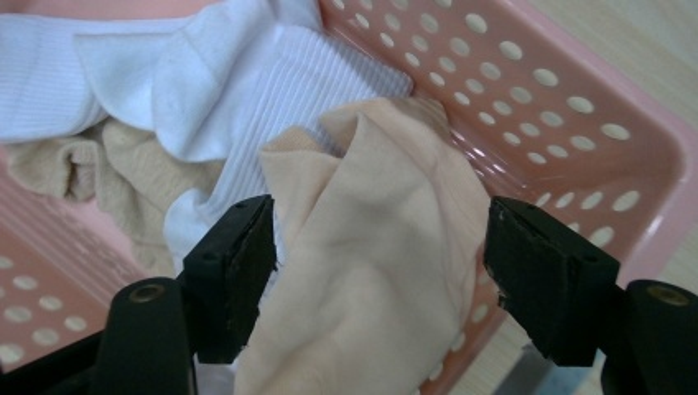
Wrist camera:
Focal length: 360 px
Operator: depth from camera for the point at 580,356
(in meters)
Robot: ~0.071 meters.
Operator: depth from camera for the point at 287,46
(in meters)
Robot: ~0.168 meters.
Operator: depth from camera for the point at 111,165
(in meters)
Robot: ~0.166 meters.
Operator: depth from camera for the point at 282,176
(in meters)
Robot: ~0.143 meters.
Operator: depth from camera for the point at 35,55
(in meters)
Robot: ~0.179 meters.
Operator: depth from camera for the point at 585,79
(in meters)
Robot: ~0.112 meters.
